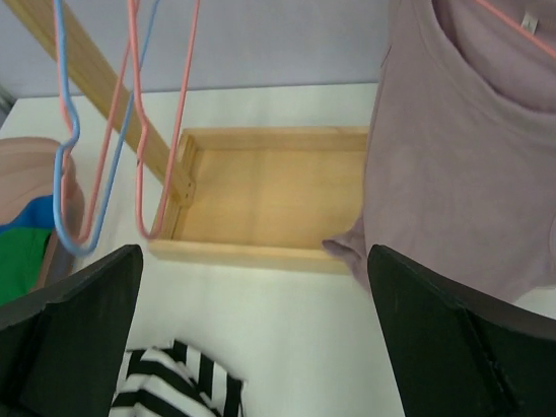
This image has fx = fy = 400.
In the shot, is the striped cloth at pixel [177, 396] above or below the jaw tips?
below
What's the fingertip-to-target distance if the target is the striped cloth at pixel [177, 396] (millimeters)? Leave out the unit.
421
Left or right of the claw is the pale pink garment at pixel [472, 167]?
right
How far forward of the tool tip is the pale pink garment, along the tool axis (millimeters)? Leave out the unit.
173
